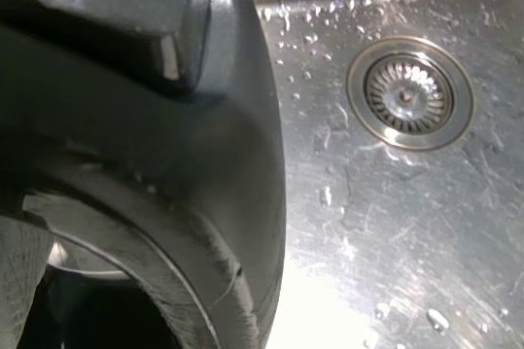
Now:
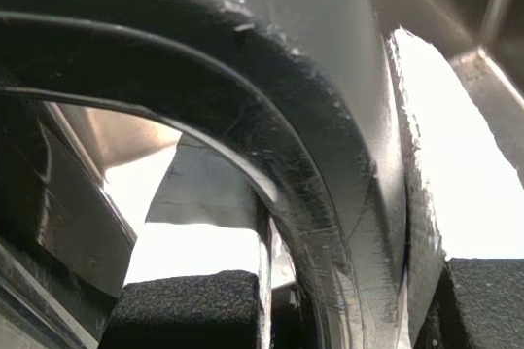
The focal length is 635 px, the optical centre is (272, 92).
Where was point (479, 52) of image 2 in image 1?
out of view
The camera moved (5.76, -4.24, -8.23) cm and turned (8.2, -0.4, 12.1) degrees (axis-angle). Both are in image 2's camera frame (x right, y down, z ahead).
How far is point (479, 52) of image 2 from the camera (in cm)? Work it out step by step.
Match in image 1: out of view, so can't triangulate
Depth by eye ~ 76.5 cm
